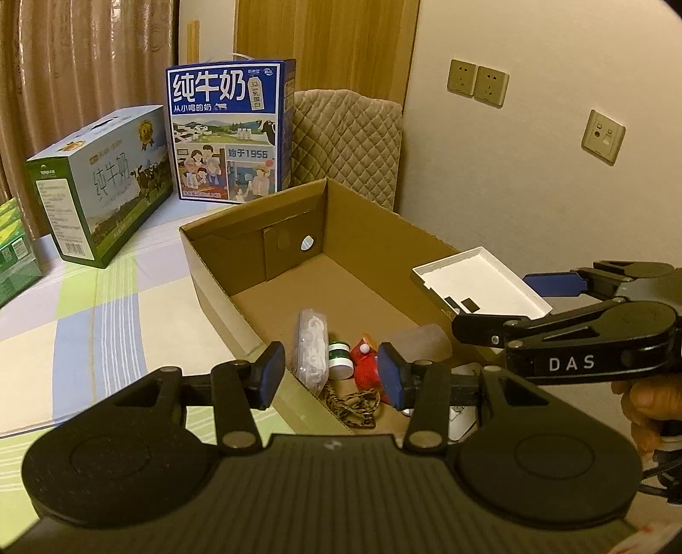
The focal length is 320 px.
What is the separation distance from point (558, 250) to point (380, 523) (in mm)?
765

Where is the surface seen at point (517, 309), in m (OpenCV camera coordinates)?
(0.141, 0.029, 0.214)

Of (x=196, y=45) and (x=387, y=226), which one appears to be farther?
(x=196, y=45)

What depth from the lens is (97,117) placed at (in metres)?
0.953

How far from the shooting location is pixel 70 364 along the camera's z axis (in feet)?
0.961

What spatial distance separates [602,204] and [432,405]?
2.262 ft

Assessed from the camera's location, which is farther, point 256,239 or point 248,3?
point 248,3

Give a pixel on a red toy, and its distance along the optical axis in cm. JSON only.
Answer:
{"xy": [367, 367], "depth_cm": 30.2}

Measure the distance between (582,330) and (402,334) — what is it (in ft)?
0.862

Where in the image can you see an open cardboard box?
[222,273]

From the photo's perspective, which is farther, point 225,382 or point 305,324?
point 305,324

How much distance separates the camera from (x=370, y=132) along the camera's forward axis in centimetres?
74.6

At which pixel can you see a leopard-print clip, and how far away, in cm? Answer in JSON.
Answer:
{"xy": [354, 405], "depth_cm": 29.8}

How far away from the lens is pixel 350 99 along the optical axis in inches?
26.81

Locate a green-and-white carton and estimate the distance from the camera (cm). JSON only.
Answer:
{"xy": [98, 183], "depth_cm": 38.1}

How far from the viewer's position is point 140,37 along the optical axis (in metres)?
0.877

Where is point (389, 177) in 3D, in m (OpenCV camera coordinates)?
(0.157, -0.262, 0.849)

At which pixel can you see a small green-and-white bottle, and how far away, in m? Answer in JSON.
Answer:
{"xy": [339, 362], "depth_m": 0.315}

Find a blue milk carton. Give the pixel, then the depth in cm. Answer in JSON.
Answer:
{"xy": [230, 132], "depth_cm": 50.7}

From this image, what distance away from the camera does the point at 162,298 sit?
403 millimetres

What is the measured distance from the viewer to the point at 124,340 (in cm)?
33.9

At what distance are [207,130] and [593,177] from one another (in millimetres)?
770

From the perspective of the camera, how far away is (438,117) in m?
0.759
